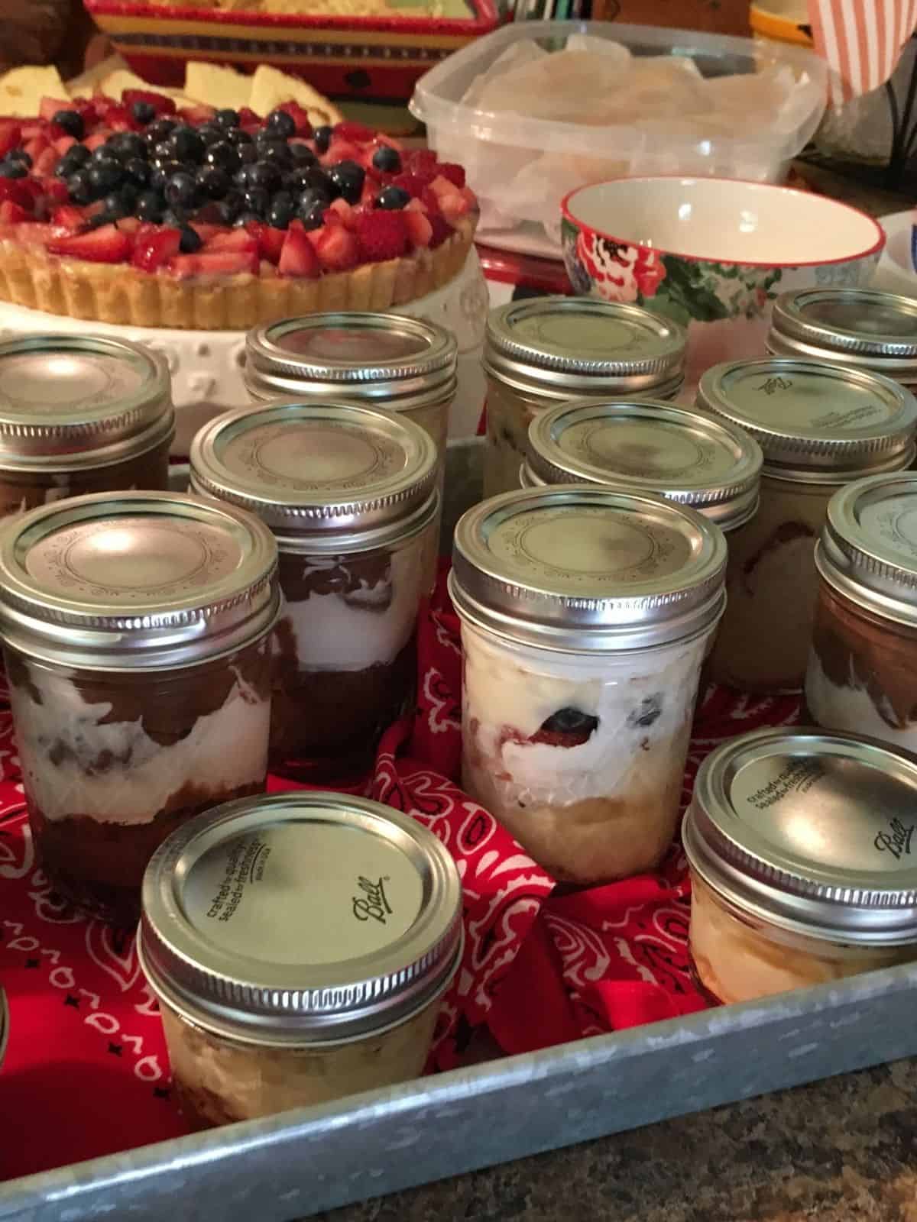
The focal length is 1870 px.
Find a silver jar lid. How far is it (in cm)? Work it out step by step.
Location: (301, 919)
Edges: (142, 924), (460, 912)
Size in the image = sqrt((460 - 142)^2 + (924 - 912)^2) = 318 px
Physical size: about 7.4 cm
Depth = focal length * physical size / size in the image = 1870 * 7.4 / 318 = 43.5 cm
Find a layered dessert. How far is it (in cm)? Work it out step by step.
Location: (132, 763)
Edges: (34, 838), (269, 655)
Size in the image = sqrt((269 - 34)^2 + (838 - 655)^2) = 298 px
Physical size: about 7.8 cm
Depth = focal length * physical size / size in the image = 1870 * 7.8 / 298 = 48.9 cm
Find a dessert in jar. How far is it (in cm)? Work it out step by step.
Location: (584, 667)
Edges: (581, 880), (584, 488)
Size in the image = sqrt((584 - 581)^2 + (880 - 488)^2) = 392 px
Physical size: about 10.6 cm
Depth = focal length * physical size / size in the image = 1870 * 10.6 / 392 = 50.6 cm
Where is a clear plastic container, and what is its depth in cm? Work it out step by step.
Location: (617, 150)
Edges: (429, 142), (822, 101)
Size in the image = sqrt((822 - 429)^2 + (142 - 101)^2) = 395 px
Physical size: about 18.6 cm
Depth = focal length * physical size / size in the image = 1870 * 18.6 / 395 = 88.1 cm
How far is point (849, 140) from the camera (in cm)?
109.9
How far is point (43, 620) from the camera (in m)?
0.466
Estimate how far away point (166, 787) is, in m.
0.488
